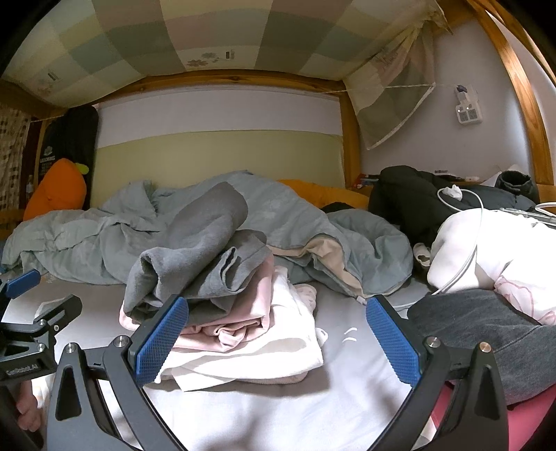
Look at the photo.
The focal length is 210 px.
Operator: Need the closer of the point at column 370, row 175 and the point at column 306, row 52 to the camera.
Robot: the point at column 306, row 52
Operator: I want to know how far the point at column 287, row 375 is from the camera.
Robot: roughly 5.7 inches
Operator: Give me the depth of the point at column 141, row 348.
Robot: roughly 2.4 inches
Operator: How far would I have to move to get from the point at column 306, row 52 to the point at column 303, row 405 in a straight line?
Robot: roughly 43.3 inches
Operator: What depth does the camera see the point at column 438, row 254 at?
Robot: roughly 10.6 inches
Operator: Q: distance between the point at column 287, row 375 and the point at column 370, row 175?
Robot: roughly 42.1 inches
Operator: Please report the distance between the lens and the point at column 303, row 405.
Robot: roughly 5.8 inches
